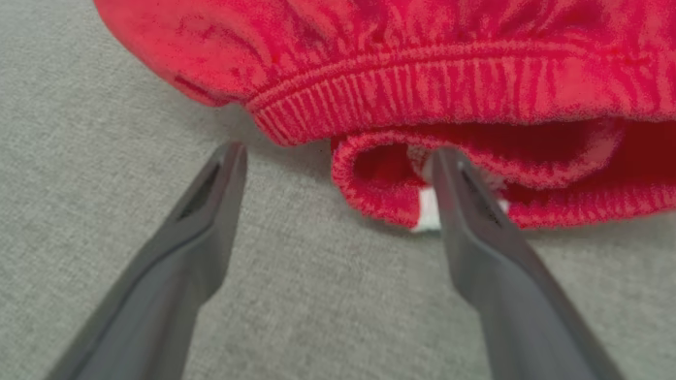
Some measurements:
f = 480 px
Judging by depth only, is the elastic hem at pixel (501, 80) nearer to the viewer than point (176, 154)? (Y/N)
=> Y
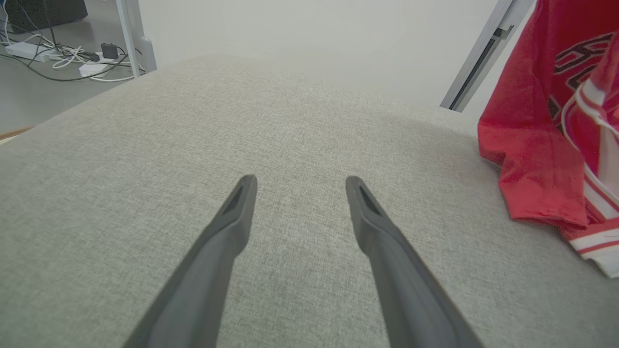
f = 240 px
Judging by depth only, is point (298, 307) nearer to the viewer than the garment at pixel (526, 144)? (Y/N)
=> Y
